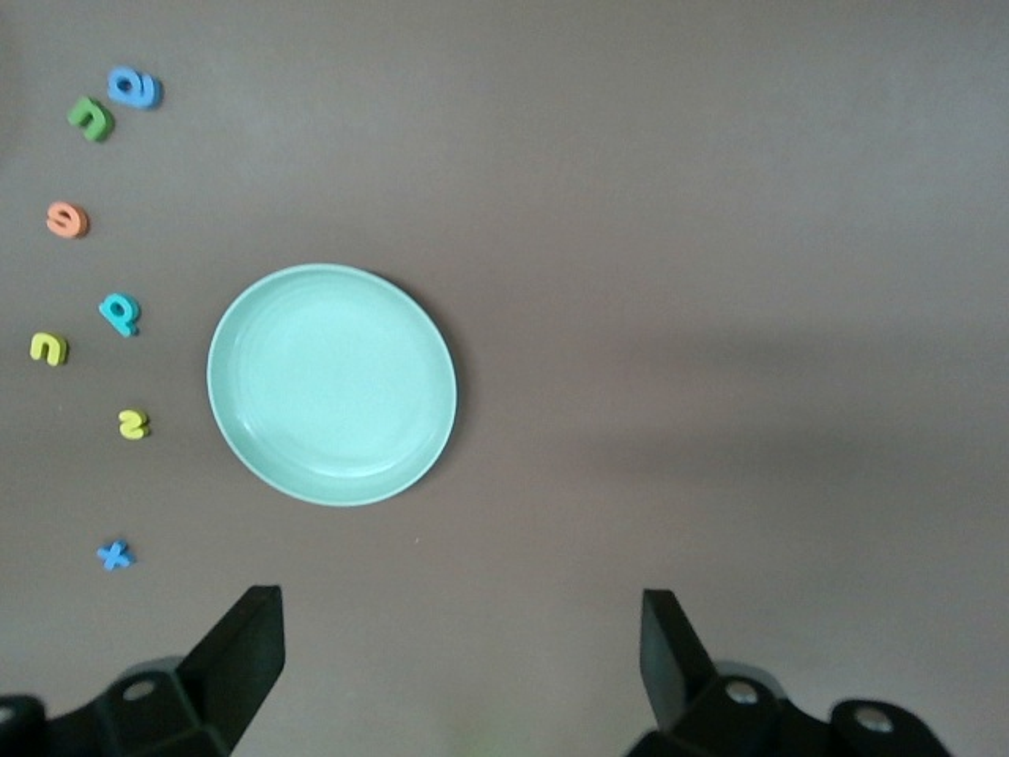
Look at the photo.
Width of the round pale mint-green plate please. [cm] Digits only. -> 19.7
distance camera the round pale mint-green plate
[cm] Digits only. -> 50.1
